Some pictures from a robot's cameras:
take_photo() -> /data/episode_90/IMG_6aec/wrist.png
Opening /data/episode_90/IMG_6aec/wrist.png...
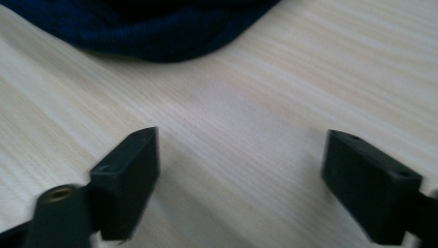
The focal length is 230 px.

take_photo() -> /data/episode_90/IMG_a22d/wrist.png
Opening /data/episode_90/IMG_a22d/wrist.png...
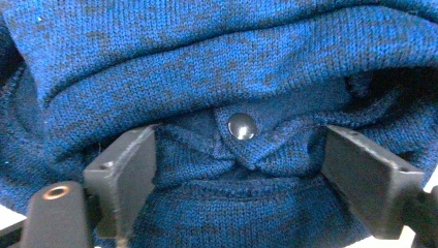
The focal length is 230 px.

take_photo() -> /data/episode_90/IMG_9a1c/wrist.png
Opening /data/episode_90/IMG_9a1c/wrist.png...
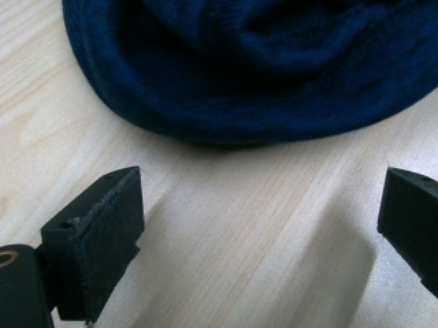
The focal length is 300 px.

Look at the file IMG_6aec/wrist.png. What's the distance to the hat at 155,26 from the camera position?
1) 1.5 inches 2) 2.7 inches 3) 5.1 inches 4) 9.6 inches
3
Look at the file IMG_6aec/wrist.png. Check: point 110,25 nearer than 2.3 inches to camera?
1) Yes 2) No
2
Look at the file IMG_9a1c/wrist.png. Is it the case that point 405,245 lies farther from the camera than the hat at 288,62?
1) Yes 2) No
2
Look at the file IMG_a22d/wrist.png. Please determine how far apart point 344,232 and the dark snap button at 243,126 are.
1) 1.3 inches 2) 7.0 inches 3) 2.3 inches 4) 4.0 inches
3
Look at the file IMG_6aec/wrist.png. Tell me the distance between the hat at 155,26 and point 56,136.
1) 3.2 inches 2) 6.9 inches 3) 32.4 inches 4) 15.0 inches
1
